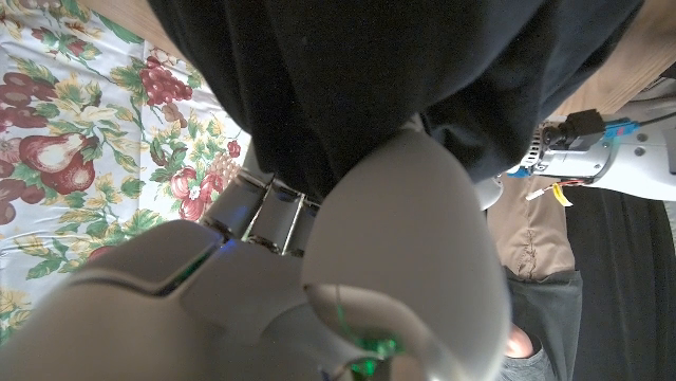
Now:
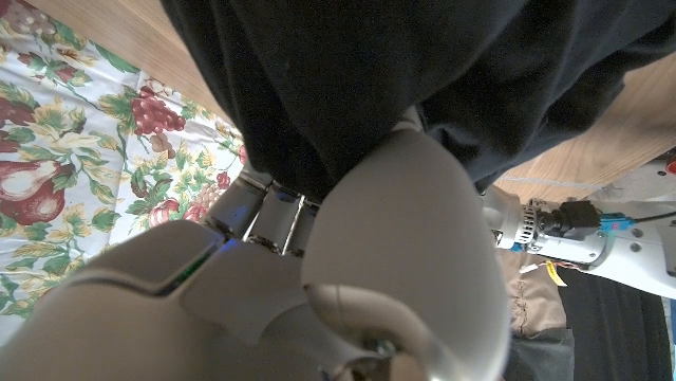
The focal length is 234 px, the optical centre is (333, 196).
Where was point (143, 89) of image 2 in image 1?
[149, 59]
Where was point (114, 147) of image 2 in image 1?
[130, 118]
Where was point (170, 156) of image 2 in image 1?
[182, 125]
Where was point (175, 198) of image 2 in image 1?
[192, 166]
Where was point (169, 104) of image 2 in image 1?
[175, 73]
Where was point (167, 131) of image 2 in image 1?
[176, 101]
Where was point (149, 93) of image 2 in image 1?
[155, 63]
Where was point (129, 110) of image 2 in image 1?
[139, 81]
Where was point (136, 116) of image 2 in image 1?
[146, 87]
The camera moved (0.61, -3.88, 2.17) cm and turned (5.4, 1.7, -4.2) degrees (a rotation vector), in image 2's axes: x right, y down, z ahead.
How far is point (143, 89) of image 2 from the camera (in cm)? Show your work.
Same point in image 1: (149, 59)
Lens distortion: small, but non-square pixels can throw off triangulation
Estimated depth ≈ 42.6 cm
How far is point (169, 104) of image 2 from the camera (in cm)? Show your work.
Same point in image 1: (175, 73)
Lens distortion: small, but non-square pixels can throw off triangulation
Estimated depth ≈ 46.3 cm
